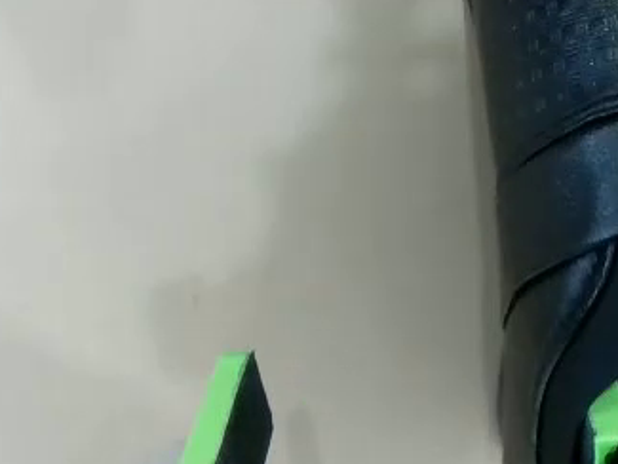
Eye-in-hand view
Prompt: camera to the spot at pixel (x=21, y=92) distance pls
Options: 191 millimeters | 407 millimeters
Response: 191 millimeters

Prompt: camera to the spot at pixel (x=84, y=432) distance pls
Options: 230 millimeters | 494 millimeters
Response: 230 millimeters

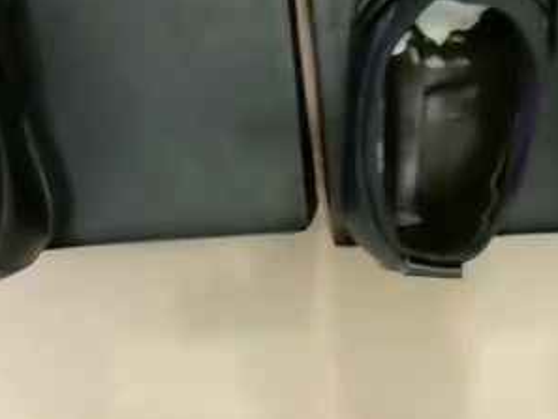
Prompt: camera to the stand at (x=160, y=29) distance pls
Options: 341 millimeters | 239 millimeters | 488 millimeters | 167 millimeters
Response: 341 millimeters

Prompt: camera to the spot at pixel (x=256, y=201) distance pls
Options: 358 millimeters | 745 millimeters | 83 millimeters | 172 millimeters
Response: 358 millimeters

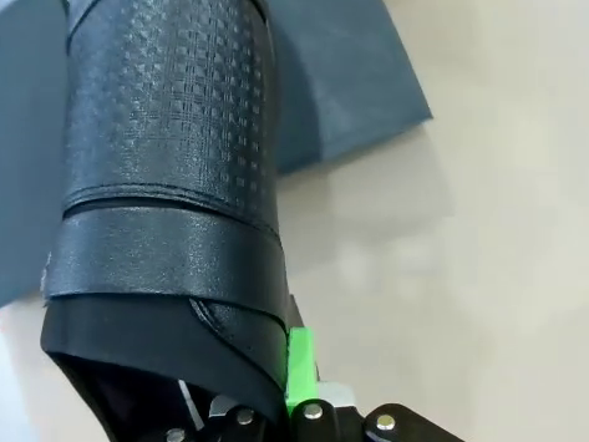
Prompt: camera to the spot at pixel (x=126, y=135) distance pls
Options: 228 millimeters | 109 millimeters
Response: 109 millimeters

Prompt: camera to the spot at pixel (x=355, y=385) distance pls
Options: 202 millimeters | 347 millimeters
Response: 347 millimeters

